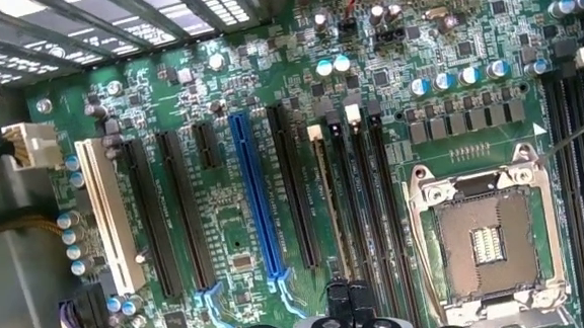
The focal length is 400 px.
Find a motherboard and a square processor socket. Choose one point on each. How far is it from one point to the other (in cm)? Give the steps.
Motherboard: pixel (248, 168), depth: about 21.1 cm
Square processor socket: pixel (485, 231), depth: about 21.6 cm
Offset in the image plane: about 13.2 cm
Depth offset = 21.6 - 21.1 = 0.5 cm
Straight-line distance = sqrt(offset in the image plane^2 + depth offset^2) = sqrt(13.2^2 + 0.5^2) = 13.2 cm
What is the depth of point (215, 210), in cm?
22.2
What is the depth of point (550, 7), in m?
0.203
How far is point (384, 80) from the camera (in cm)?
21.0
